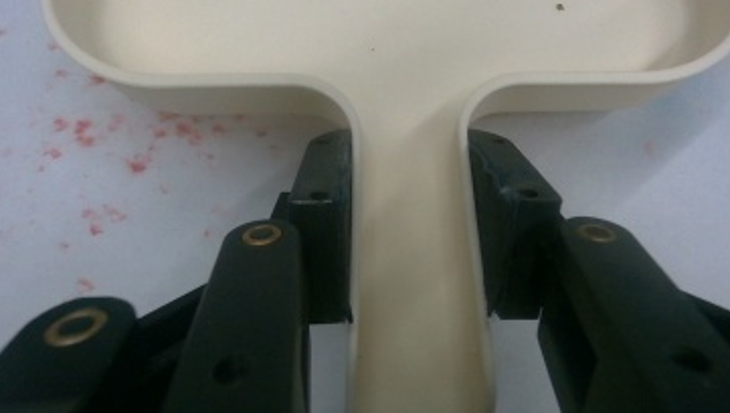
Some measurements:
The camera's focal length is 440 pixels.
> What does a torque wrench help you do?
It helps you tighten a bolt or nut to a set torque.
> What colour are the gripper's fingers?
They are black, or a very dark grey.
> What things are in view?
A shallow tray-like item with a narrow channel, two gripper jaws, and a pale surface with reddish marks are in view.
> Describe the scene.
A dark two-jawed gripper is positioned around the narrow part of a cream item with raised edges. The item widens out beyond the jaws, and it is over a pale surface with scattered reddish marks on the left.
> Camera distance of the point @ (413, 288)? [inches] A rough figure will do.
~4 inches.
